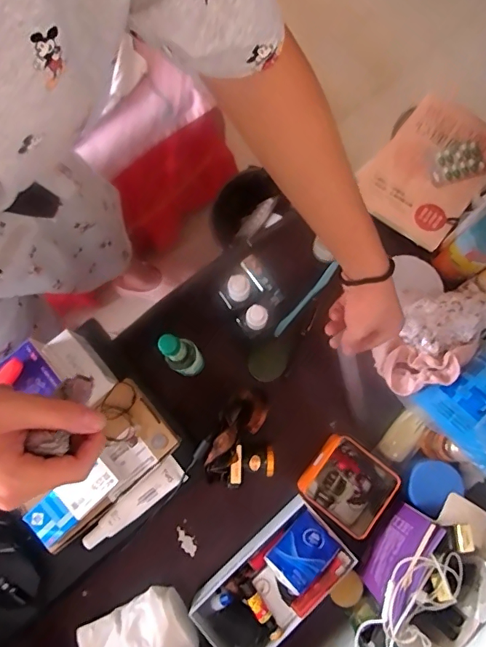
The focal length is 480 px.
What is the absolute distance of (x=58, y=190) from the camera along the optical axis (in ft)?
1.638

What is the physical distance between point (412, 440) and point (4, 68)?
22.99 inches

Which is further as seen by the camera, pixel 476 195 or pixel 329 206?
pixel 476 195

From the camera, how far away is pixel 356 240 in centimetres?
43.1

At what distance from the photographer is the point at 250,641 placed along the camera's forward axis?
569 mm

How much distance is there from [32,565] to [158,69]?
3.103 feet

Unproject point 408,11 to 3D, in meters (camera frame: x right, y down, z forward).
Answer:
(0.546, -1.031, 1.568)

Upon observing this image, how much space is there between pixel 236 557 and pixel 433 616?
0.228 m

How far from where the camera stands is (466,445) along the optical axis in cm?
51.4

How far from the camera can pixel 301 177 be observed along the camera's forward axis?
40.4 centimetres

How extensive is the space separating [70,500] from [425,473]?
431 millimetres

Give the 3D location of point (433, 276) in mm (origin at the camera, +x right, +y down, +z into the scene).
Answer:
(275, -68, 684)

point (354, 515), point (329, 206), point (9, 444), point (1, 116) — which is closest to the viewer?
point (1, 116)

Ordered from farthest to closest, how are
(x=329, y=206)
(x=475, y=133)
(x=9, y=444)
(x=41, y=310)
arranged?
(x=41, y=310), (x=475, y=133), (x=329, y=206), (x=9, y=444)

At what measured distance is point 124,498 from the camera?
0.590 meters

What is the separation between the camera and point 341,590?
58.9 cm

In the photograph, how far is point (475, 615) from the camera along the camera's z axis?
444mm

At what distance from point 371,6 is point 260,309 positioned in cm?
157.1

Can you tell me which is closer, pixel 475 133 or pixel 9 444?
pixel 9 444

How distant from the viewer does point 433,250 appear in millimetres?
673

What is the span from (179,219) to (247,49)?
1107 millimetres

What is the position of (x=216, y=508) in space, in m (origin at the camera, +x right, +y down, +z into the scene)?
(-0.035, 0.246, 0.631)

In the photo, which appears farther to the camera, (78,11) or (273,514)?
(273,514)
